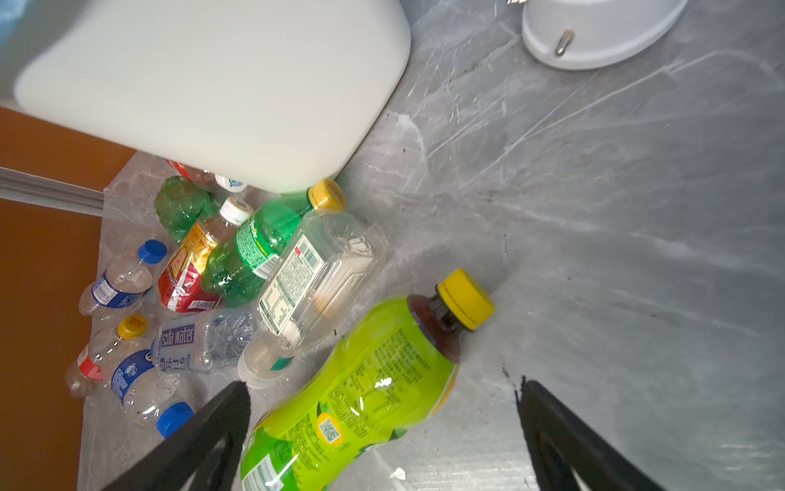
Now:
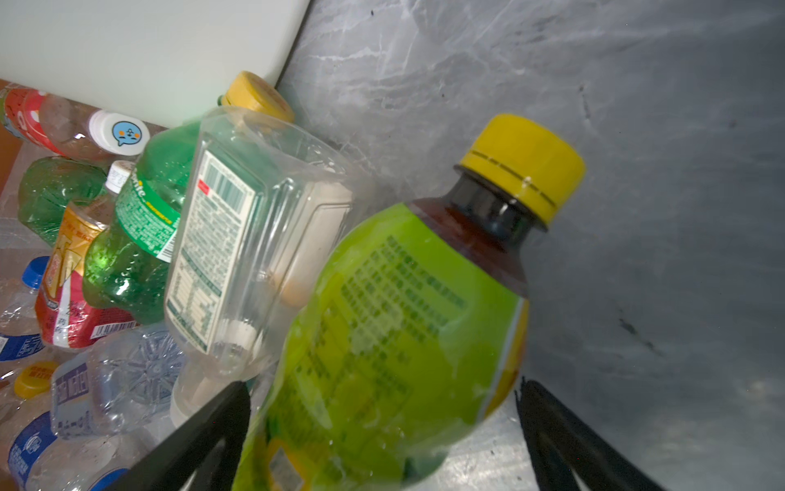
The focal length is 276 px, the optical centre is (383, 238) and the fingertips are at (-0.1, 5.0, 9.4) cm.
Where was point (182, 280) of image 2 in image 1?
[273, 292]
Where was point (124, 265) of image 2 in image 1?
[231, 271]
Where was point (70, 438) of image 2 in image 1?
[167, 370]
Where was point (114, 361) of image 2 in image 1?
[210, 327]
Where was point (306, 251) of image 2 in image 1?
[341, 293]
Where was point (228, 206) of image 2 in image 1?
[309, 264]
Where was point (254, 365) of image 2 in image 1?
[295, 350]
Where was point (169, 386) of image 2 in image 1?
[236, 351]
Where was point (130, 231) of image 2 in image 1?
[242, 254]
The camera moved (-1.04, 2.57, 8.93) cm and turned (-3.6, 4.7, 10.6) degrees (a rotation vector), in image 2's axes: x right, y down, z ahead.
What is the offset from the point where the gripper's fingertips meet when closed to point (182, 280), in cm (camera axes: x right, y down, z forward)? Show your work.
In image 1: (273, 292)
Lens distortion: small
Corrected for the turn = (273, 292) rotated by (3.6, -4.7, -10.6) degrees = (258, 298)
Disparity in x = 258 - 182 = 76 px
Pixels from centre = 258 - 383 = -125 px
Depth = (focal length × move right - pixels from centre × move ahead) / disparity = (276 × (-1.04) - (-125) × 8.93) / 76 = (-287.04 - (-1116.25)) / 76 = 829.21 / 76 = 10.9 cm
Right of the camera = (x - centre x) × depth / focal length = (182 - 383) × 10.9 / 276 = -7.9 cm
Down from the camera = (y - centre y) × depth / focal length = (280 - 238) × 10.9 / 276 = 1.7 cm
Offset = (right, down, depth) - fingertips = (-7.9, 1.7, 10.9) - (-0.1, 5.0, 9.4) = (-7.8, -3.3, 1.5) cm
Between the fingers? no
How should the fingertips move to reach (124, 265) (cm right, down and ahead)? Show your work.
In image 1: (231, 271)
Lens distortion: small
Corrected for the turn = (231, 271) rotated by (3.6, -4.7, -10.6) degrees = (209, 285)
Disparity in x = 209 - 124 = 85 px
Pixels from centre = 209 - 383 = -174 px
Depth = (focal length × move right - pixels from centre × move ahead) / disparity = (276 × (-1.04) - (-174) × 8.93) / 85 = (-287.04 - (-1553.82)) / 85 = 1266.78 / 85 = 14.9 cm
Right of the camera = (x - centre x) × depth / focal length = (124 - 383) × 14.9 / 276 = -14.0 cm
Down from the camera = (y - centre y) × depth / focal length = (265 - 238) × 14.9 / 276 = 1.5 cm
Offset = (right, down, depth) - fingertips = (-14.0, 1.5, 14.9) - (-0.1, 5.0, 9.4) = (-13.9, -3.5, 5.5) cm
Between the fingers? no
